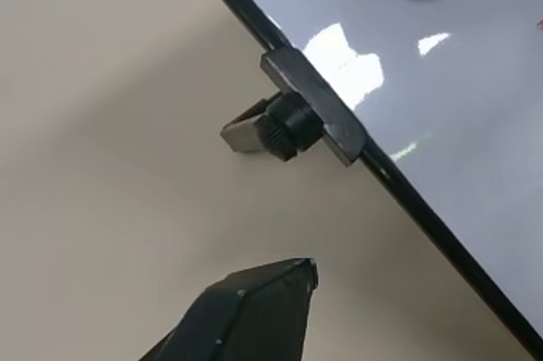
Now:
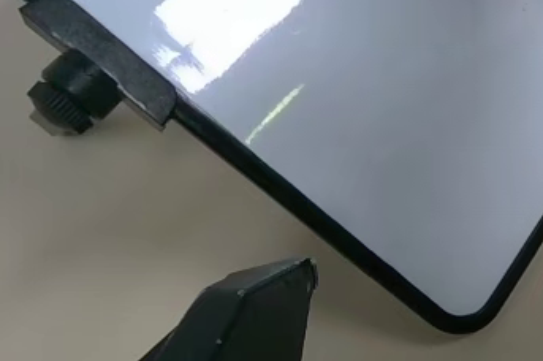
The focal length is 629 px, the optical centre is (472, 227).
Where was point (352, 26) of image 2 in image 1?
[519, 94]
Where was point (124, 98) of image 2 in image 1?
[324, 135]
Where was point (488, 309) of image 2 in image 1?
out of view
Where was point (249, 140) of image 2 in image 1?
[419, 183]
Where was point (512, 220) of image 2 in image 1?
out of view
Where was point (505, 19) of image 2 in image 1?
out of view
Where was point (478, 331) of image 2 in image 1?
out of view
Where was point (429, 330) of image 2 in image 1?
out of view
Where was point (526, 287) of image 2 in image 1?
out of view
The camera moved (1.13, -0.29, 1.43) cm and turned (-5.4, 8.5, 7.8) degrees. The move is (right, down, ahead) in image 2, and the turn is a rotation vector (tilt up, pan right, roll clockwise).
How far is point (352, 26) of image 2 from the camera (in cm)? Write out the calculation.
Match in image 1: (519, 94)
Lens distortion: small
Corrected for the turn = (519, 94) rotated by (5.4, -8.5, -7.8) degrees = (403, 31)
Parallax in x = 403 - 352 = 51 px
Pixels from centre = 403 - 472 = -69 px
Depth = (focal length · move right - pixels from centre · move ahead) / parallax = (629 · 1.13 - (-69) · 1.43) / 51 = (710.77 - (-98.67)) / 51 = 809.44 / 51 = 15.9 cm
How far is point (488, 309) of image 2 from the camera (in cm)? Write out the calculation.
Match in image 1: out of view, so can't triangulate
Depth ≈ 16.6 cm
